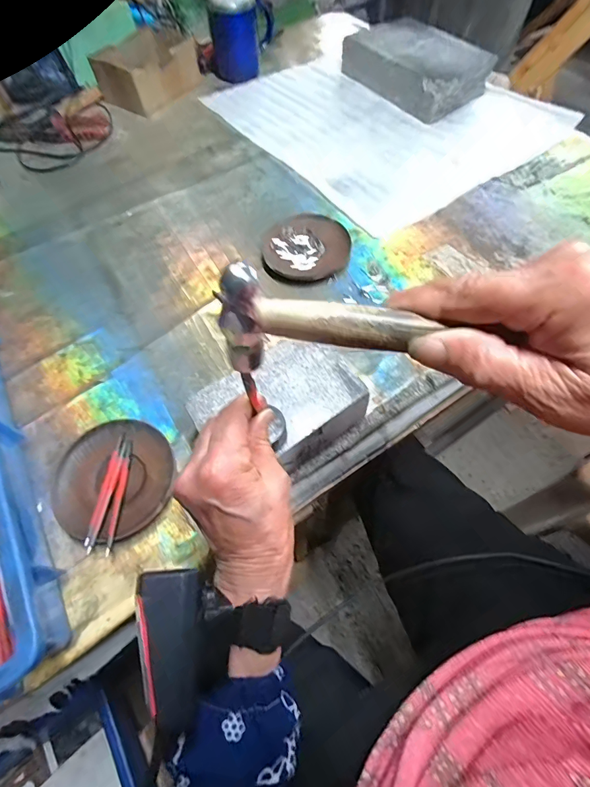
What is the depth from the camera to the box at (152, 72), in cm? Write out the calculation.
Edges: (100, 91), (195, 41)
Physical size across the line of sight ≈ 19.5 cm
Apparent size = √((195 - 100)² + (91 - 41)²) = 107 px
Focal length ≈ 380 px
Distance = focal length × physical size / apparent size = 380 × 19.5 / 107 = 69.3 cm
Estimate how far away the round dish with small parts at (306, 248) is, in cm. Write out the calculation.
Edges: (260, 248), (351, 248)
Physical size across the line of sight ≈ 12.1 cm
Apparent size = 351 - 260 = 91 px
Distance = focal length × physical size / apparent size = 380 × 12.1 / 91 = 50.5 cm
